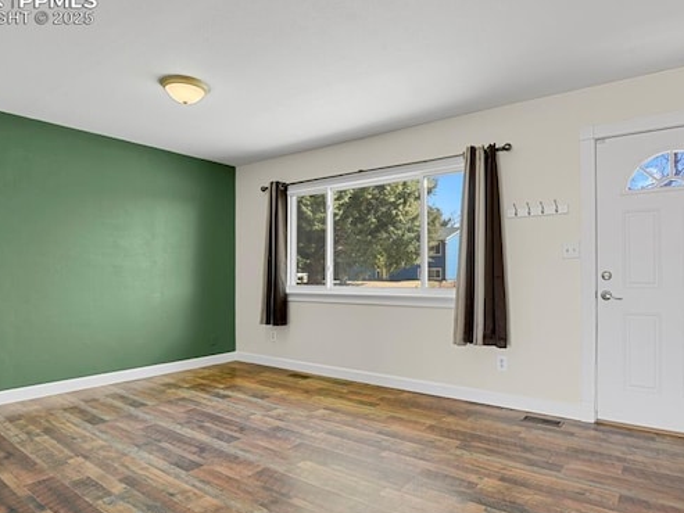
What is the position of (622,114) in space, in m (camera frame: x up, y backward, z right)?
(0.99, -3.08, 1.95)

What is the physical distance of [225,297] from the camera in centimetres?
559

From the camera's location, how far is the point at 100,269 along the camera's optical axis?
453 cm

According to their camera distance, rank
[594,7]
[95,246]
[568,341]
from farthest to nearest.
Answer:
[95,246], [568,341], [594,7]

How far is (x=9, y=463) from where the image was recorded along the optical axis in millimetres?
2587

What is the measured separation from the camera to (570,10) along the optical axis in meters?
2.30

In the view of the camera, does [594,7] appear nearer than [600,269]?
Yes

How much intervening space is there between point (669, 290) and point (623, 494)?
1.47 metres

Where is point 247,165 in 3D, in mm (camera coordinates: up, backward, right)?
(1109, -5688, -1146)

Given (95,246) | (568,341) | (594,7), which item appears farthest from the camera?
(95,246)

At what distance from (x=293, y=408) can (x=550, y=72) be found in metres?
3.07

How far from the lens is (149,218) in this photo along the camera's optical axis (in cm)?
492

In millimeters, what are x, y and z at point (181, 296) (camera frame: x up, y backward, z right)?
(-447, -5162, -1784)

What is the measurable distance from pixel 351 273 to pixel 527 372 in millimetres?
2011

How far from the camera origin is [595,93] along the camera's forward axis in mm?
3199

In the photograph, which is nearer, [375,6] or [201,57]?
[375,6]

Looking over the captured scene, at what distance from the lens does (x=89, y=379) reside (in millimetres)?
4373

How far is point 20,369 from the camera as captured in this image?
157 inches

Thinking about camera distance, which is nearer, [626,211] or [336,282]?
[626,211]

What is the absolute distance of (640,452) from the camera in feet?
8.34

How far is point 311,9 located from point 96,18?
45.1 inches

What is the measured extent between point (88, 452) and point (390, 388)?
2422 mm

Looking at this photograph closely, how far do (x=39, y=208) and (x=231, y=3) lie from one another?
2883 mm
